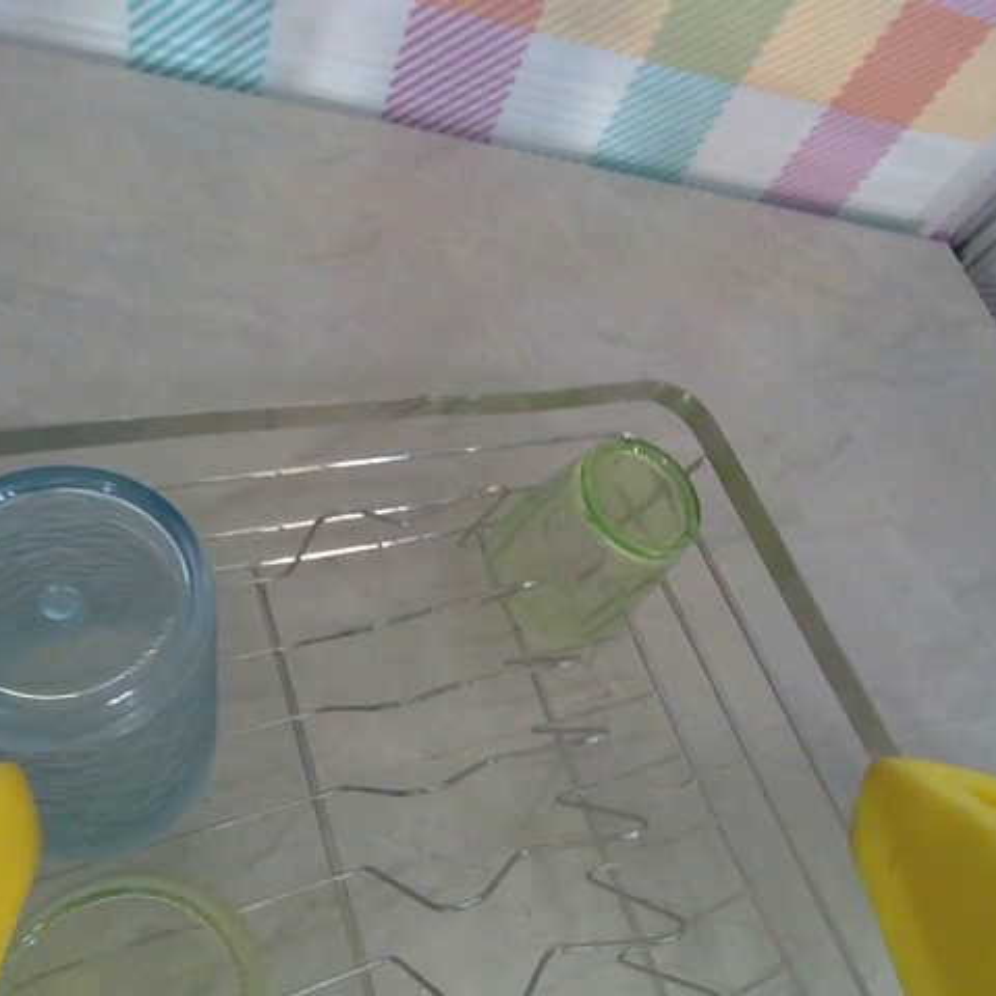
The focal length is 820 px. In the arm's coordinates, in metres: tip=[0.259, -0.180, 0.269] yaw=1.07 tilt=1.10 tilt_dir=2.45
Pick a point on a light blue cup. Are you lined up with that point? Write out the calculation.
Light blue cup: at (59, 602)
Where the gripper would land if lowered vertically: (201, 982)
Gap right in the picture: about -0.057 m
Gap up in the picture: about 0.058 m
Picture right, in the arm's axes = (cos(yaw), sin(yaw)) = (cos(1.07), sin(1.07)) = (0.480, 0.877)
Picture up, in the arm's axes = (-sin(yaw), cos(yaw)) = (-0.877, 0.480)
Move = gap right * picture right + gap up * picture up = -0.057 * (0.480, 0.877) + 0.058 * (-0.877, 0.480) = (-0.078, -0.022) m
New position = tip + move = (0.259, -0.180) + (-0.078, -0.022) = (0.181, -0.202) m
Length of the move = sqrt((-0.078)^2 + (-0.022)^2) = 0.081 m
Lined up (within 0.02 m)? 0.081 >= 0.02, so no
